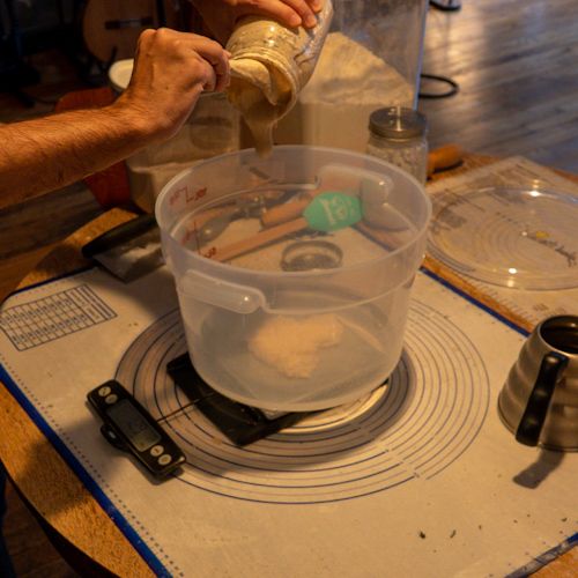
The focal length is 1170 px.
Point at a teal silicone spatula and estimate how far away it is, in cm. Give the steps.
Location: (310, 219)
Endpoints: (205, 256), (360, 202)
Span in pixels = sqrt((360 - 205)**2 + (256 - 202)**2) = 164 px
Real span ~ 20.5 cm
Distance from the camera = focal length * real span / span in pixels = 1170 * 20.5 / 164 = 146.2 cm
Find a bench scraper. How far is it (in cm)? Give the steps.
Location: (128, 249)
Endpoints: (83, 256), (160, 241)
Span in pixels = sqrt((160 - 83)**2 + (256 - 241)**2) = 78 px
Real span ~ 10.2 cm
Distance from the camera = focal length * real span / span in pixels = 1170 * 10.2 / 78 = 153.0 cm
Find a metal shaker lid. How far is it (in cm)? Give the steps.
Location: (398, 123)
Endpoints: (369, 121), (427, 125)
Span in pixels = sqrt((427 - 369)**2 + (125 - 121)**2) = 58 px
Real span ~ 7.5 cm
Distance from the camera = focal length * real span / span in pixels = 1170 * 7.5 / 58 = 151.3 cm
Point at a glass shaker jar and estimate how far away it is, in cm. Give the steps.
Location: (400, 139)
Endpoints: (378, 109), (425, 179)
Span in pixels = sqrt((425 - 378)**2 + (179 - 109)**2) = 84 px
Real span ~ 11.0 cm
Distance from the camera = focal length * real span / span in pixels = 1170 * 11.0 / 84 = 153.2 cm
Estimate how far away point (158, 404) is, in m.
1.298
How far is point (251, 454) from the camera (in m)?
1.237
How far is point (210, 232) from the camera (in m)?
1.439
